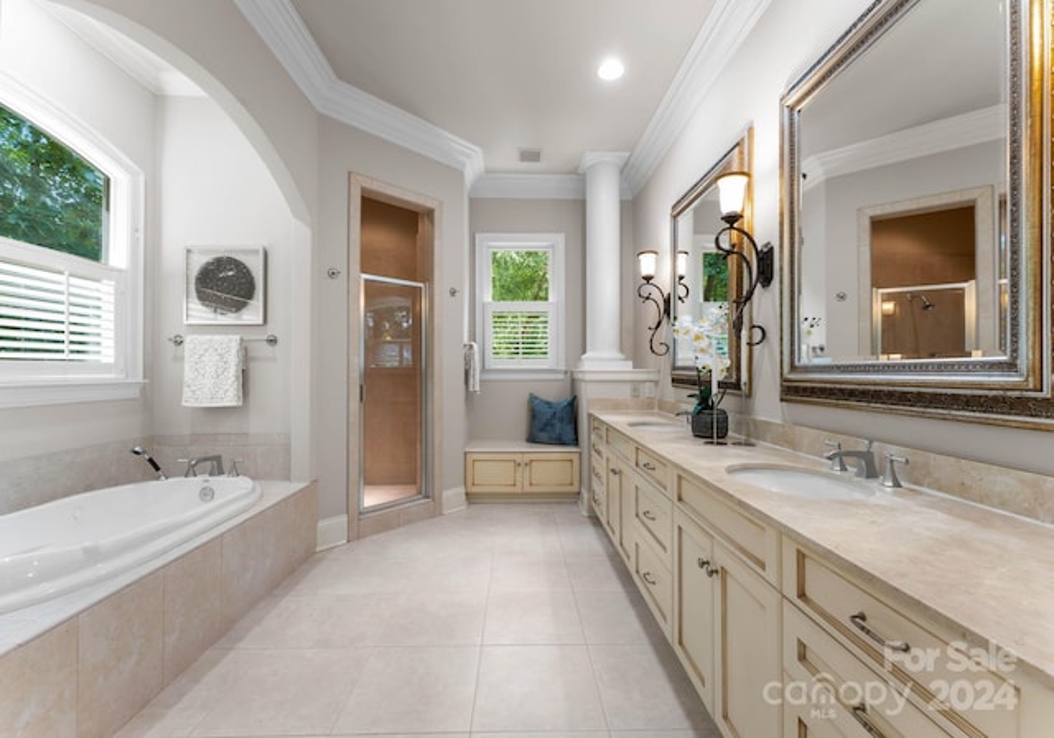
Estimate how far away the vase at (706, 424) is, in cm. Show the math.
Edge pixels: (690, 424), (729, 424)
True span ≈ 18.2 cm
Span in the image = 729 - 690 = 39 px
Focal length ≈ 460 px
Distance from the camera = focal length × true span / span in the image = 460 × 18.2 / 39 = 214.7 cm
